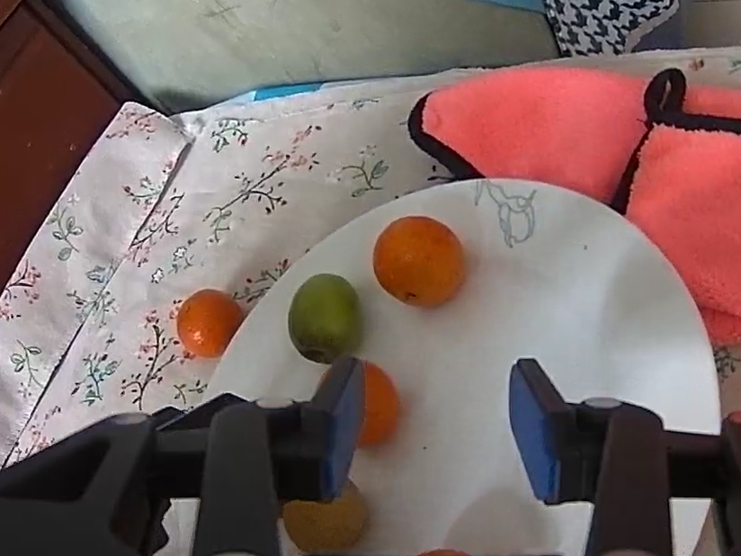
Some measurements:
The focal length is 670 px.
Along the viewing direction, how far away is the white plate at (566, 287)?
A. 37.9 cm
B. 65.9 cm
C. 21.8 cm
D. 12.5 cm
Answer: C
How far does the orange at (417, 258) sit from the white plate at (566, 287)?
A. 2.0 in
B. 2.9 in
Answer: A
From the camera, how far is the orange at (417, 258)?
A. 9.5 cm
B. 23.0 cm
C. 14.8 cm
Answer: B
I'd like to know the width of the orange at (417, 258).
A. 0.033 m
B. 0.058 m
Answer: A
